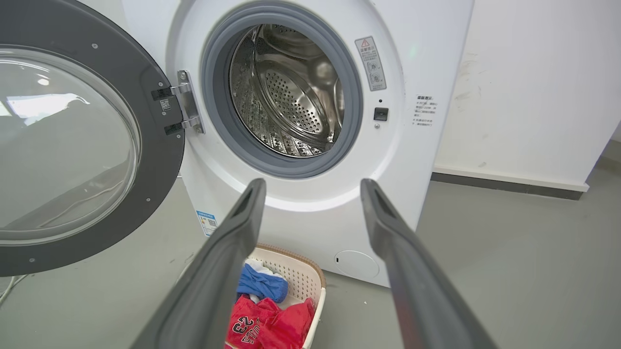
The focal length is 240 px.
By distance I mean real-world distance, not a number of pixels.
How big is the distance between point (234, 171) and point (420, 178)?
1.407 ft

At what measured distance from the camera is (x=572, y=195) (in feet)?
2.899

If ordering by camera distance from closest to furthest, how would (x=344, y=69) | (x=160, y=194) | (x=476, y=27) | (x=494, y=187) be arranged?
(x=344, y=69), (x=160, y=194), (x=476, y=27), (x=494, y=187)

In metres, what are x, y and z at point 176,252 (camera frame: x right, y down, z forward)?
(-0.429, 0.264, 0.785)

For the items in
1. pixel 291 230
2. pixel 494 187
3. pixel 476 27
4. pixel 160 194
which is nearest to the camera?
pixel 160 194

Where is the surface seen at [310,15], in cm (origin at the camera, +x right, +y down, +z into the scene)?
(0.5, -24.5, 37.1)

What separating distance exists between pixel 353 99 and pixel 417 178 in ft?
0.593

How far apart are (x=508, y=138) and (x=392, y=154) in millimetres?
741

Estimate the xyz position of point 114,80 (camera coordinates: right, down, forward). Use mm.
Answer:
(-335, -160, 408)

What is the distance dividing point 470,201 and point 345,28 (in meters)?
0.865

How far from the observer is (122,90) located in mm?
421

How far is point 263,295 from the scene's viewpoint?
1.875ft

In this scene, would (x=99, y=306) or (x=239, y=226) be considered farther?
(x=99, y=306)

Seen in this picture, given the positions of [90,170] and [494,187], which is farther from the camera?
[494,187]

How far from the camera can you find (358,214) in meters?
0.519

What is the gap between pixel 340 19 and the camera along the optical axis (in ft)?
1.174

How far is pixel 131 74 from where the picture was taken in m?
0.424

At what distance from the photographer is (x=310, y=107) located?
85.3 centimetres

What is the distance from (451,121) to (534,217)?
0.448 metres

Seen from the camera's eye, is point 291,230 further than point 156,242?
No

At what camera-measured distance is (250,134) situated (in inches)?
24.65

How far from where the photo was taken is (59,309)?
0.631 meters

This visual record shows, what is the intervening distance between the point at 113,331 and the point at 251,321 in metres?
0.390
